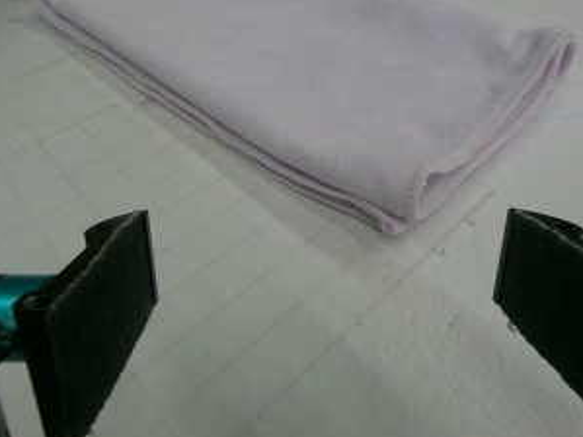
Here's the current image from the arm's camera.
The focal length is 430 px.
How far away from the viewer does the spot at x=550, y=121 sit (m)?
0.231 m
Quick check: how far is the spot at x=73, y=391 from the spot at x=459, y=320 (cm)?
13.0 cm
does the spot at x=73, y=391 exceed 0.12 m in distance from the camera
No
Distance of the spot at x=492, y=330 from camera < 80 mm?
No
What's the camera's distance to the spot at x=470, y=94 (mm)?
245 mm
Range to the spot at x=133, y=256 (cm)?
9.2 cm
